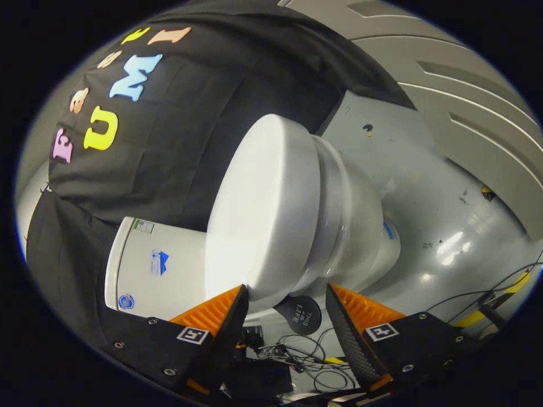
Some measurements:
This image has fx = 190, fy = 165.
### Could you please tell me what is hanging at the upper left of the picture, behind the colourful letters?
It is a black cloth.

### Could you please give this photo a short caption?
Robot gripper facing a white toilet

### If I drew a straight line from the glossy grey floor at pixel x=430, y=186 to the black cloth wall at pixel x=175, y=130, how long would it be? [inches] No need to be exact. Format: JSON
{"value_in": 44}

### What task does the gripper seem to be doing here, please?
Possibly opening or closing the lid

